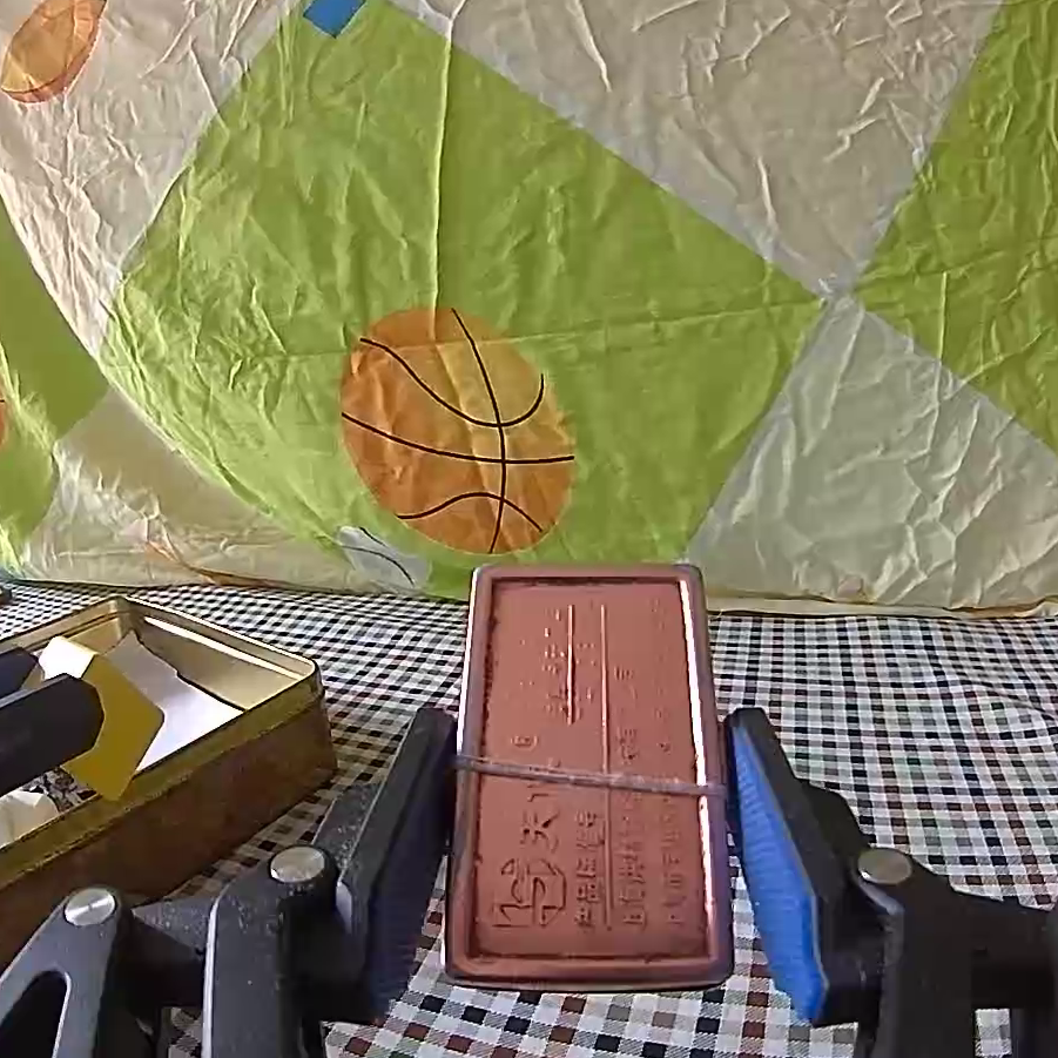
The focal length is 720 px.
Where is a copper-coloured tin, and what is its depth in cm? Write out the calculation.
Pixel: (592, 772)
Edges: (458, 779), (723, 777)
Size in pixels = sqrt((723 - 458)^2 + (779 - 777)^2) = 265 px
Actual size ≈ 4.1 cm
Depth = focal length * actual size / size in pixels = 720 * 4.1 / 265 = 11.1 cm
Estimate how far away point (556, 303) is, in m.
0.422
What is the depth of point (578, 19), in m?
0.372
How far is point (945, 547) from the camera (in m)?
0.432
